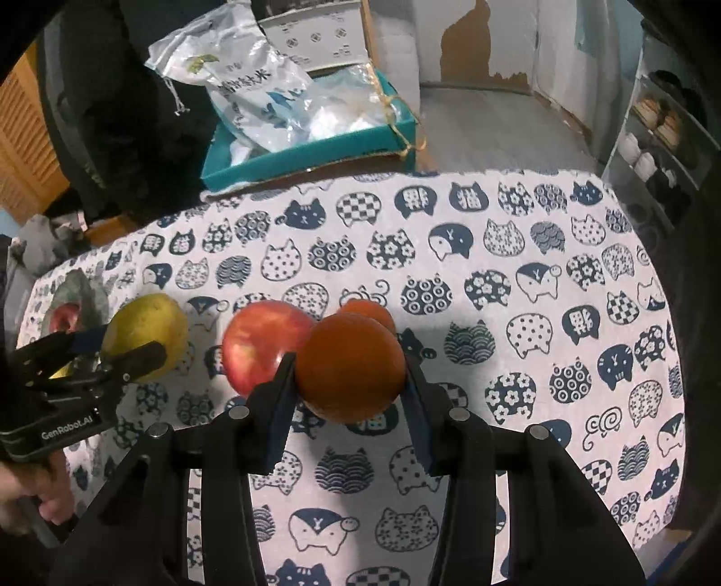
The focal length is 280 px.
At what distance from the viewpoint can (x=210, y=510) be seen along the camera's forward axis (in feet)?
0.128

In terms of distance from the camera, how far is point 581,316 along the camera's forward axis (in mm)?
172

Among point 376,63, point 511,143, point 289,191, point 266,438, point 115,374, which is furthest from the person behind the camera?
point 511,143

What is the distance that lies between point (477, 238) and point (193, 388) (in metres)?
0.282

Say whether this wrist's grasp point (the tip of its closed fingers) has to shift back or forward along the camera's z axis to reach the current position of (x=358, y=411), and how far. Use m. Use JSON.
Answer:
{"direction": "back", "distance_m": 0.034}

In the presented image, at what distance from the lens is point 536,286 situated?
0.645 feet

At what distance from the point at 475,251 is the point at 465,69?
4.931 ft

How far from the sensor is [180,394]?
20.3 centimetres

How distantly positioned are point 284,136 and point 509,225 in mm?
379

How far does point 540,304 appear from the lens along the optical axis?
190mm

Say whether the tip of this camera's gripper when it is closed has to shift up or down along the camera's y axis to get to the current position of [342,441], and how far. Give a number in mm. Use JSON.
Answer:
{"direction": "down", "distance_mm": 68}

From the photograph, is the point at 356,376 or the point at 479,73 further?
the point at 479,73

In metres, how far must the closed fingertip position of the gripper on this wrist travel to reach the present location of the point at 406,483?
0.101

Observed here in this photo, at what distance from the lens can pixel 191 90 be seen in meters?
0.364

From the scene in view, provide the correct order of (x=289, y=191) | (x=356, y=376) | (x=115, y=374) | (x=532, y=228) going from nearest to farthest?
(x=356, y=376)
(x=115, y=374)
(x=532, y=228)
(x=289, y=191)

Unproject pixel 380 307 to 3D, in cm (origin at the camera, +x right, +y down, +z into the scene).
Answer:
(2.1, 1.0, 18.3)

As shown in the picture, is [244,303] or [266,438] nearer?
[266,438]

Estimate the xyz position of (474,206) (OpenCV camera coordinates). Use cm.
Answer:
(11.5, -7.8, 22.8)

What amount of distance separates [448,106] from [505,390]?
4.352 ft

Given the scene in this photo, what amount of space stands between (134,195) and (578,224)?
0.769 meters

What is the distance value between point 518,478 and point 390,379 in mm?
56

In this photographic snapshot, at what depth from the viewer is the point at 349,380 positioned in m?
0.092

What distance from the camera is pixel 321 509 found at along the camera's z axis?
0.483 feet

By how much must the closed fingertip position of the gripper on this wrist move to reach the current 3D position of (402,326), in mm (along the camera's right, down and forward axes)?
(40, -10, 80)

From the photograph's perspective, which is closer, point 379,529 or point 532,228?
point 379,529

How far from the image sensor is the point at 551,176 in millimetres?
222

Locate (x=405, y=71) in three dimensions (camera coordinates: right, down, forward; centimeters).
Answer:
(20.2, -77.9, 74.5)
